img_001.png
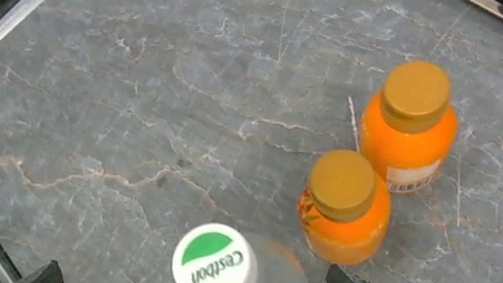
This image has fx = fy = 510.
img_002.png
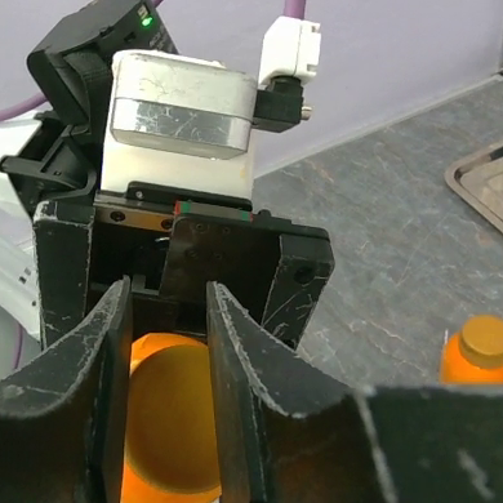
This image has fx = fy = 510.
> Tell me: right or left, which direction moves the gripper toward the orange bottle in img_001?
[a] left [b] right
b
